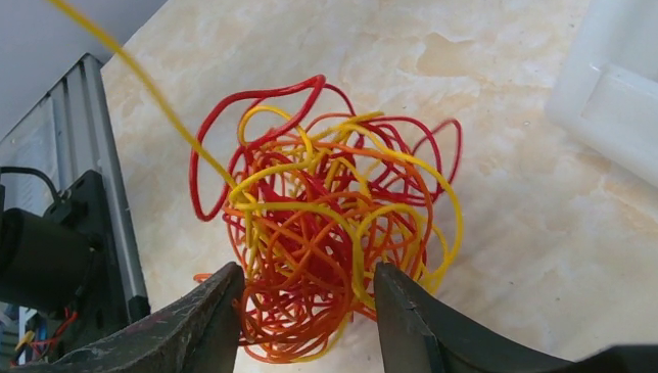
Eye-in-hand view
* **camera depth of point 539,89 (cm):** 22
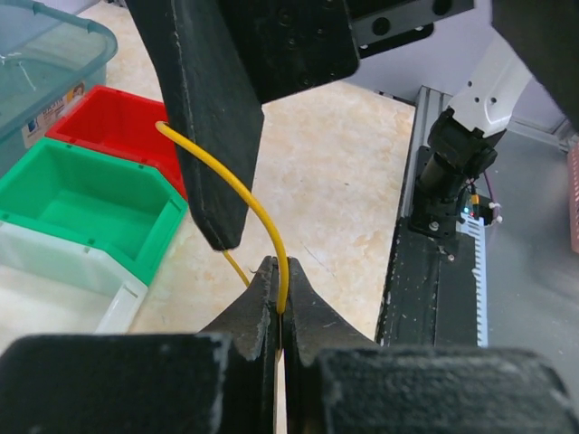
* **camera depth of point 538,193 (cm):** 68
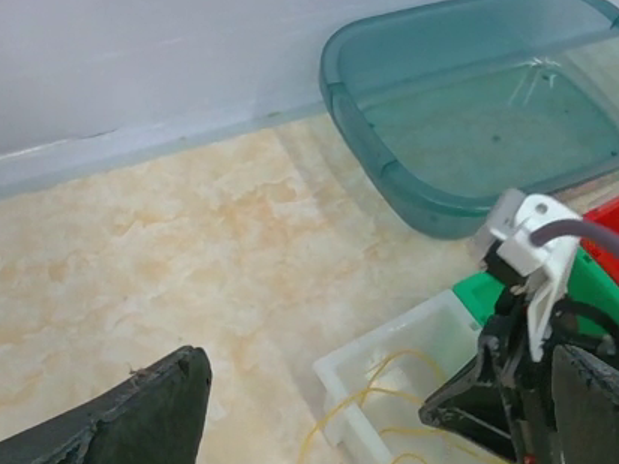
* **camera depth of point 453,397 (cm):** 39
